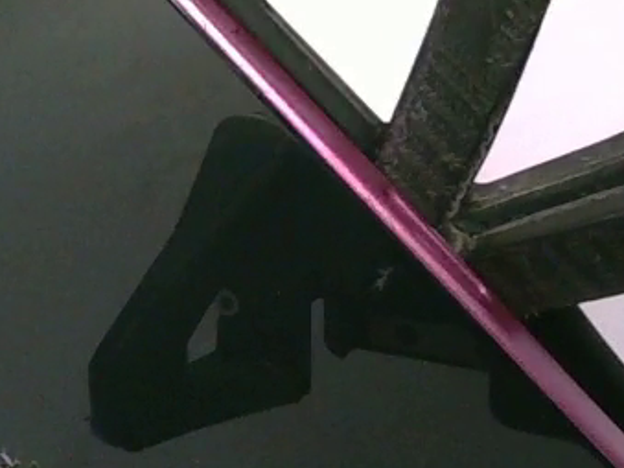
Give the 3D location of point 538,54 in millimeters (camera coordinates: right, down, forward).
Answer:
(131, -103, 447)

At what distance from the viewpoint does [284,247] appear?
97 millimetres

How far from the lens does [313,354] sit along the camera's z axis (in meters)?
0.10

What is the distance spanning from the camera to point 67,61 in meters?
0.09

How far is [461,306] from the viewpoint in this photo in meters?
0.09

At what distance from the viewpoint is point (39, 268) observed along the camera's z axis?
0.11 meters

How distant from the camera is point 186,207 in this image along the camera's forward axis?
98 mm

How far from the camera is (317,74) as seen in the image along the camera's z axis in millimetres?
91

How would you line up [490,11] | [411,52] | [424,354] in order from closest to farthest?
[490,11]
[424,354]
[411,52]

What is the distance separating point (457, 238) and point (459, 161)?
0.040 feet

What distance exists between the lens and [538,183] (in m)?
0.10

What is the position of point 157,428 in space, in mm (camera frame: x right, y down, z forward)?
(-22, 28, 117)

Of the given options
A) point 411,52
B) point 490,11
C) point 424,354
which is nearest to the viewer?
point 490,11

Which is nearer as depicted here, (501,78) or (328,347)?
(501,78)

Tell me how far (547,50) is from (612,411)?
38.4 centimetres

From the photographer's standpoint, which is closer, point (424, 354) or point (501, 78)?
point (501, 78)

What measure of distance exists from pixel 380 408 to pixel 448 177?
34 millimetres

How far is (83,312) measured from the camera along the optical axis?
0.11 meters

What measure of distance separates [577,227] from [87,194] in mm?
59

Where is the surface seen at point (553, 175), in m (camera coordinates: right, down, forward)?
(0.031, -0.007, 0.099)

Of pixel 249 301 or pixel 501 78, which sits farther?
pixel 249 301

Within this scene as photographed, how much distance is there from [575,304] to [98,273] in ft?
0.20

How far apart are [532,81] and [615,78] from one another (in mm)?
56
